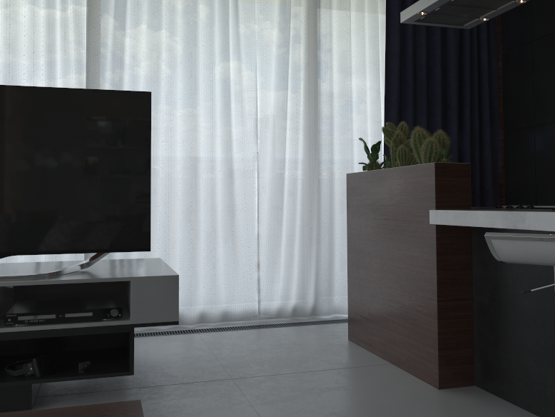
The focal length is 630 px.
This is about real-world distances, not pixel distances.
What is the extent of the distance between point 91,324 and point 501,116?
3.46 meters

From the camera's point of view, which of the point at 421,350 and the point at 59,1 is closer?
the point at 421,350

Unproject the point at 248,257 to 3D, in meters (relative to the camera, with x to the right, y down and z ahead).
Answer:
(-0.19, 0.33, 4.28)

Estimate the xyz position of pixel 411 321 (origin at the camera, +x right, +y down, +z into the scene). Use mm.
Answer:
(621, 520, 2915)

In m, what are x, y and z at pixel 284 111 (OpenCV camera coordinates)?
(0.05, -0.66, 4.27)

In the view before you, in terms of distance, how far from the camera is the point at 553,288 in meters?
2.23

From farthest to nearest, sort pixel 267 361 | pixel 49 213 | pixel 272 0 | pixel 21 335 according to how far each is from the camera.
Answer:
pixel 272 0 > pixel 267 361 > pixel 49 213 > pixel 21 335

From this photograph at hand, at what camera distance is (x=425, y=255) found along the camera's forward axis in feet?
9.11

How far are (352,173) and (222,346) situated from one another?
121cm

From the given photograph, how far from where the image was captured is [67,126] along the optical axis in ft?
8.85

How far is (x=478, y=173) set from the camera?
4.67 m

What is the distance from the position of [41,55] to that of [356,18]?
216cm

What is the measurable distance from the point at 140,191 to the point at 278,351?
4.01 ft

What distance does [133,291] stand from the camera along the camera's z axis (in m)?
2.58

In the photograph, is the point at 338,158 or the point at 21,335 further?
the point at 338,158

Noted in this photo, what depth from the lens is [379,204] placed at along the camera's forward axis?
323 centimetres

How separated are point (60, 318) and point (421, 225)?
5.10ft

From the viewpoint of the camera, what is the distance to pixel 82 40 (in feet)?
13.1

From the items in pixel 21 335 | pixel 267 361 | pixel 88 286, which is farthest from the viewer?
pixel 267 361

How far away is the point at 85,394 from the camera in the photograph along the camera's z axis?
2.73 meters

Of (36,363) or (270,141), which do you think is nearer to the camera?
(36,363)

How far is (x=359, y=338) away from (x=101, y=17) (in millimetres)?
2543

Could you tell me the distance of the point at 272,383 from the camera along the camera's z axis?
9.32 ft
